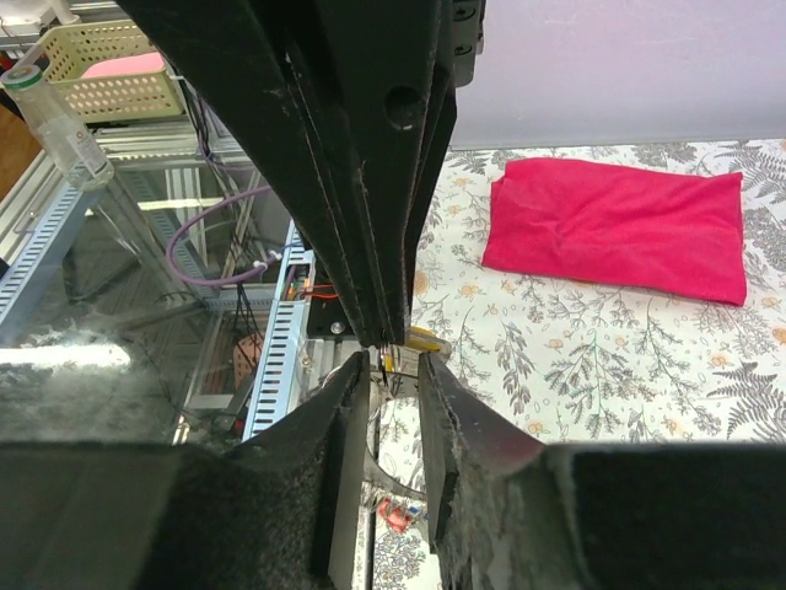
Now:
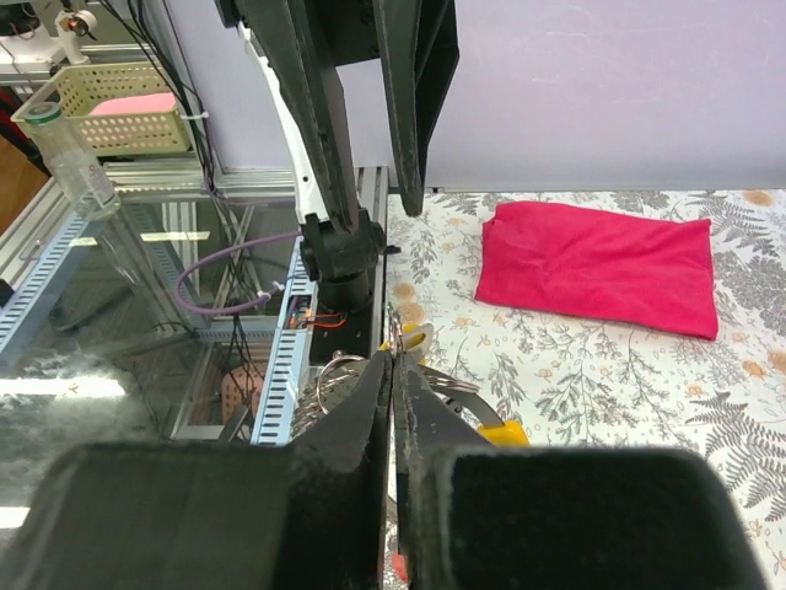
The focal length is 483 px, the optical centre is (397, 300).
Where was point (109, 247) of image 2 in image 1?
[106, 218]
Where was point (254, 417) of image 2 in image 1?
[252, 392]
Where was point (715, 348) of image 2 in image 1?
[742, 314]
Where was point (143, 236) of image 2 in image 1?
[141, 205]
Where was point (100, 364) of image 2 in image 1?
[95, 340]
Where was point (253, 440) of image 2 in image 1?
[249, 417]
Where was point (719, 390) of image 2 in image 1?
[745, 360]
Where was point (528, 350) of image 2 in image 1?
[538, 320]
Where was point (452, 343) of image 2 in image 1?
[457, 313]
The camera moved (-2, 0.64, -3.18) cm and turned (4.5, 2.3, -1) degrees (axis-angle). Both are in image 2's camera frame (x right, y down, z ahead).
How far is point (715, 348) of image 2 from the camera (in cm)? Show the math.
Match in image 1: (742, 314)
Lens distortion: small
Without the rotation = (742, 314) rotated by (-4.5, -2.3, 1) degrees = (715, 357)
Parallax in y = 357 − 348 = 9 px, too small to triangulate
Depth ≈ 55.8 cm
